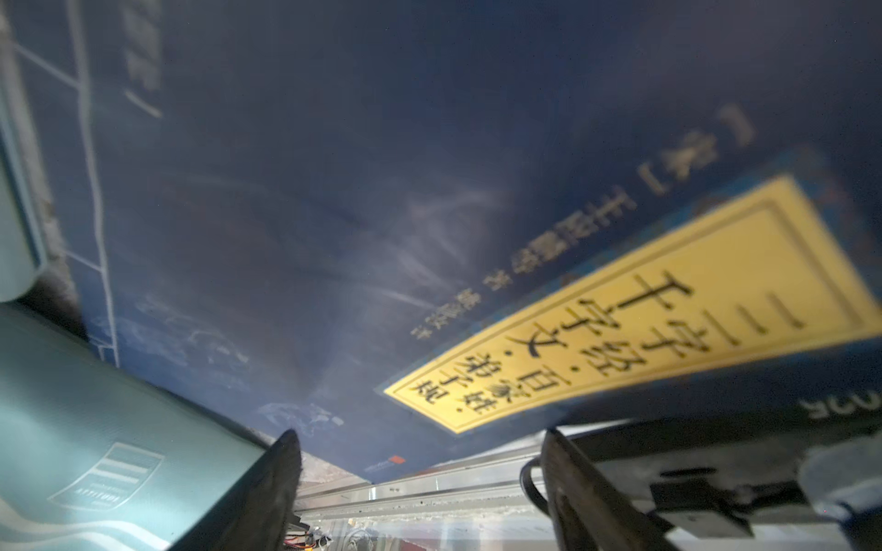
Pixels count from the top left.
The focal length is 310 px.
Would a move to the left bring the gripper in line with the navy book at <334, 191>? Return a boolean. True
